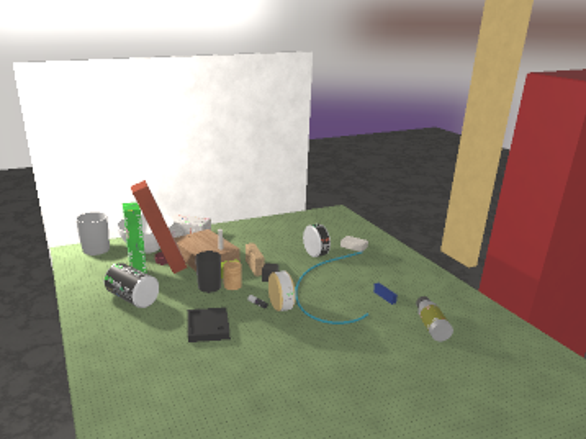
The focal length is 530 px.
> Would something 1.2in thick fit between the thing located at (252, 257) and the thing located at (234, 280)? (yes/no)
Yes
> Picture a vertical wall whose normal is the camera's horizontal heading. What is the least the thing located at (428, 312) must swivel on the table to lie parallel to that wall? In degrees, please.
84 degrees
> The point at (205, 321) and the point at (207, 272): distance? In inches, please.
6.0in
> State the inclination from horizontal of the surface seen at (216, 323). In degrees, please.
1 degree
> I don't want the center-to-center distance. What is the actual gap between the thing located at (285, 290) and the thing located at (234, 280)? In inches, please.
3.3in
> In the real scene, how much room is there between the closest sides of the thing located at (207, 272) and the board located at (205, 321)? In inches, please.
3.7in
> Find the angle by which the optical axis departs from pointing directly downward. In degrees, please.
68 degrees
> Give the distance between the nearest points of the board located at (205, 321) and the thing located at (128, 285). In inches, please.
3.6in
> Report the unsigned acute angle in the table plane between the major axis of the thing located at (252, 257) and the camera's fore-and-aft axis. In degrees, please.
20 degrees
